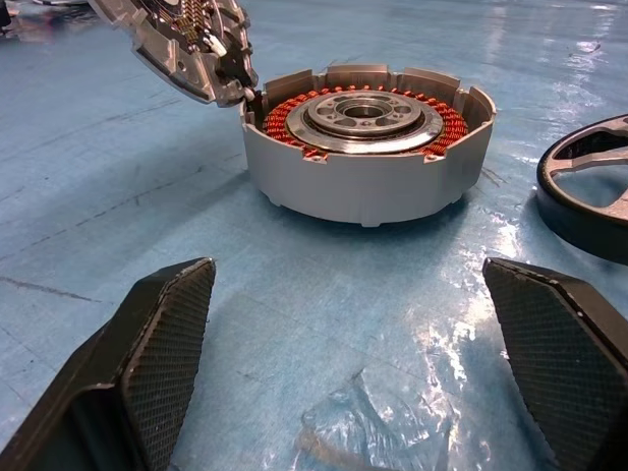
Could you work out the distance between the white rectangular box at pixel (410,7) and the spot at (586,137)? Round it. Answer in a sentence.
There isn't a white rectangular box in this view.
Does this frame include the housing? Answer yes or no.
yes
